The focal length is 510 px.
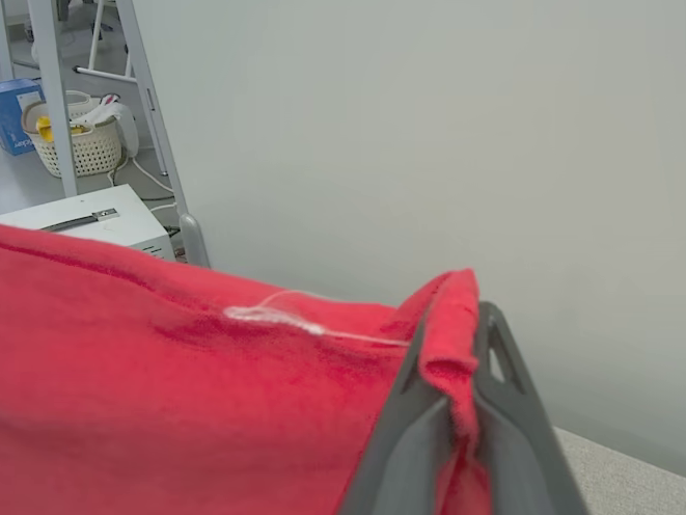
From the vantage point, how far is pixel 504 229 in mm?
492

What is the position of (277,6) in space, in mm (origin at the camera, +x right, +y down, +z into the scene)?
(-65, -258, 551)

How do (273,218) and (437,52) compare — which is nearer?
(437,52)

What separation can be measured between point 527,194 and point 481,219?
6.1 centimetres

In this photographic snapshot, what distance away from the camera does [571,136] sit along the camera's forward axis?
40.7 centimetres

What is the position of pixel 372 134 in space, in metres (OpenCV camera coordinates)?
(0.031, -0.130, 0.548)

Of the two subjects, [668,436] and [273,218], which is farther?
[273,218]

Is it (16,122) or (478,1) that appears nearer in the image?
(478,1)

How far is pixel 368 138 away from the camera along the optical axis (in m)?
0.554

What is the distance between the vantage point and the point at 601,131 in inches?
15.28

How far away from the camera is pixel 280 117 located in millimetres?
629

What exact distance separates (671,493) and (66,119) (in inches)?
50.35

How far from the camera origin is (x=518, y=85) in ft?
1.371

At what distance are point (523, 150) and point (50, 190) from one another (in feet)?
4.463

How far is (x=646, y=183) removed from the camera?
1.252 ft

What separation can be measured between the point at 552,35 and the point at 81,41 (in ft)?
8.183

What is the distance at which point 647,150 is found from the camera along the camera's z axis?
14.57 inches
